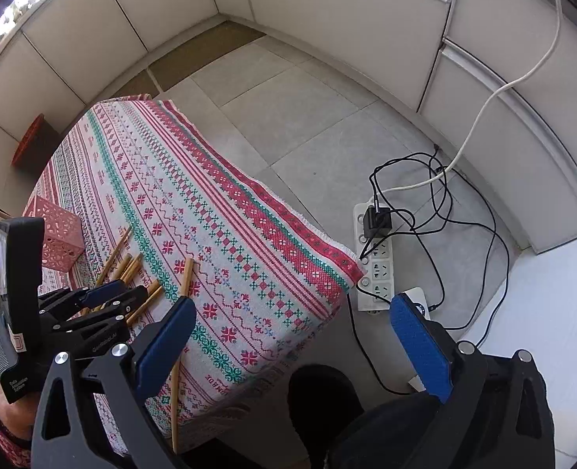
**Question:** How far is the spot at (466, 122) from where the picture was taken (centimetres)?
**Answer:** 33.4 cm.

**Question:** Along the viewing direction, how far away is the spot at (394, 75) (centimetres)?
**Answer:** 41.6 cm.

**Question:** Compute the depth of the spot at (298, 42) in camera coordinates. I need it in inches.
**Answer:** 25.2 in.

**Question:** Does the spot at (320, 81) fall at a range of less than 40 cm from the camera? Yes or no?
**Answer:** No.

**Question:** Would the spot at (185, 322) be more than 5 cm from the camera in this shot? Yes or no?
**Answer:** Yes.

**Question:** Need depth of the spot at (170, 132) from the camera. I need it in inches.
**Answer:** 11.6 in.

